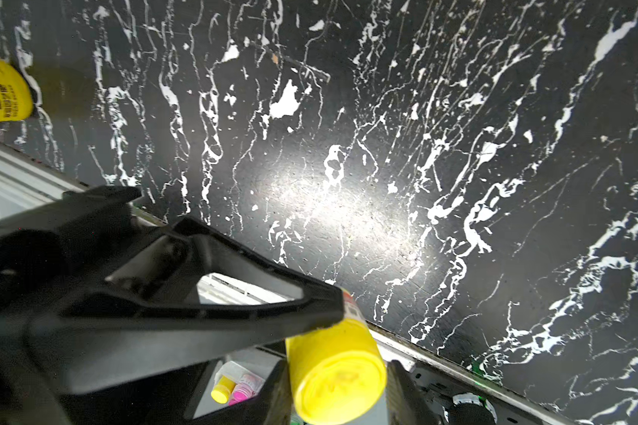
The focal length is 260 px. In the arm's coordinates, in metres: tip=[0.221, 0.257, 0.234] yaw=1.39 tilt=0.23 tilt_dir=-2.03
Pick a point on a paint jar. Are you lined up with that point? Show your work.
Paint jar: at (333, 358)
Where the gripper would land: (343, 373)
Offset right in the picture ≈ -0.002 m
Offset up in the picture ≈ 0.017 m
Picture right, in the arm's axes = (cos(yaw), sin(yaw)) = (cos(1.39), sin(1.39)) = (0.180, 0.984)
Picture up, in the arm's axes = (-sin(yaw), cos(yaw)) = (-0.984, 0.180)
Move = offset right × picture right + offset up × picture up = -0.002 × (0.180, 0.984) + 0.017 × (-0.984, 0.180) = (-0.017, 0.001) m
New position = tip + move = (0.221, 0.257) + (-0.017, 0.001) = (0.204, 0.258) m
Length of the move = √((-0.017)² + 0.001²) = 0.017 m
Lined up (within 0.02 m)? 0.017 < 0.02, so yes
